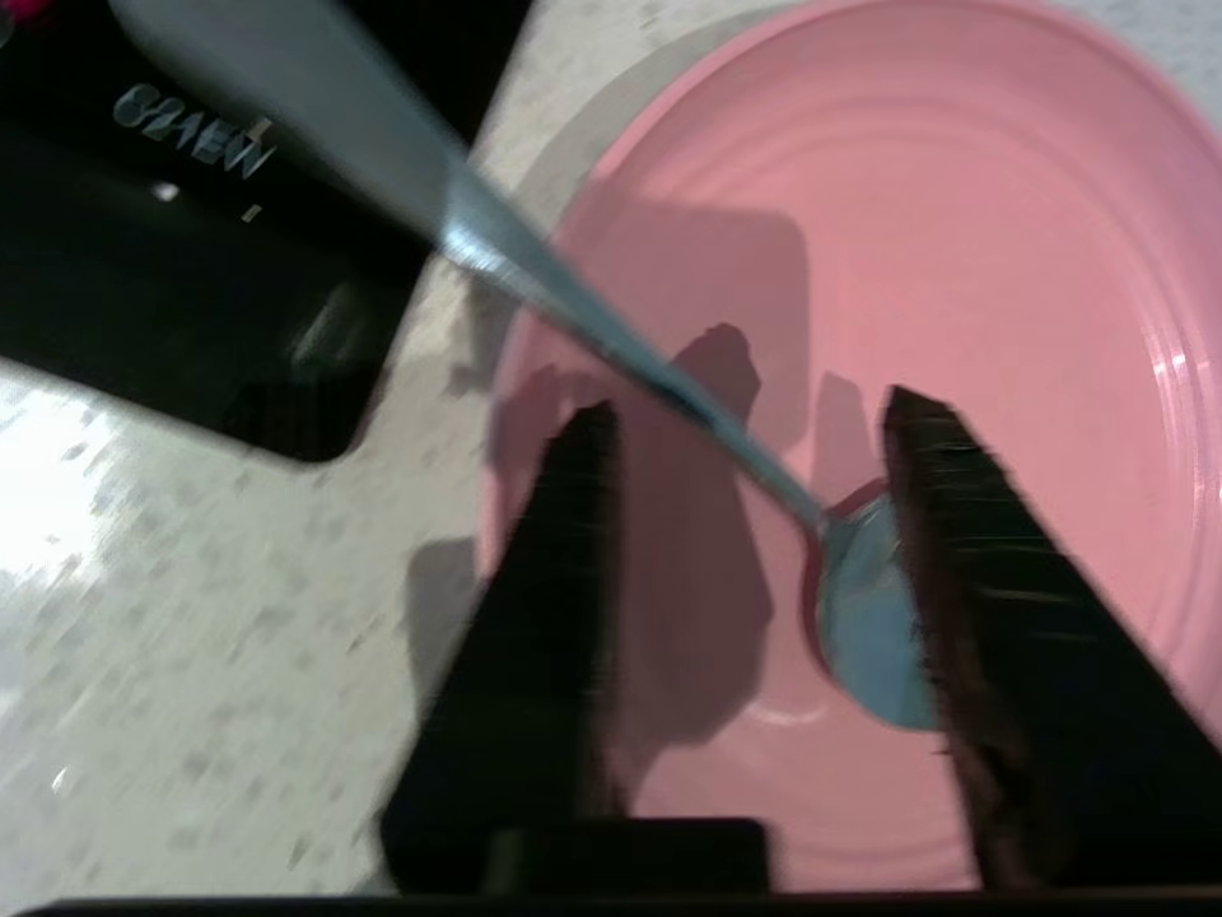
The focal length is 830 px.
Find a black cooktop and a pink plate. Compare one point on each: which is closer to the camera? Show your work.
Black cooktop: pixel (97, 237), depth ≈ 12.8 cm
Pink plate: pixel (918, 192), depth ≈ 18.0 cm
Comparison: 12.8 < 18.0
Closer: black cooktop
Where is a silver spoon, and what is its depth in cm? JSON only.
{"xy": [284, 59], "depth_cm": 13.6}
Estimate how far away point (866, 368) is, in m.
0.181
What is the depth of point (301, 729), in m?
0.146
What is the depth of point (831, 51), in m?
0.158
